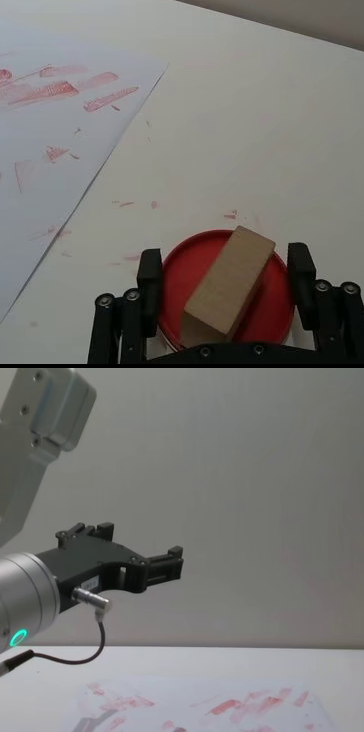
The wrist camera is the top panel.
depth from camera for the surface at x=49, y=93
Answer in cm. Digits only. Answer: 28.2
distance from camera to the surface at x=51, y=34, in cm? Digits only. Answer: 32.5
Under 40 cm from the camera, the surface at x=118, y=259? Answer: yes
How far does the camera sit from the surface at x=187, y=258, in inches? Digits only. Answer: 7.2
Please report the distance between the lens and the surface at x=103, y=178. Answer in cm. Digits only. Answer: 24.0
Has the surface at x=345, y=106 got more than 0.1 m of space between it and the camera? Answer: yes
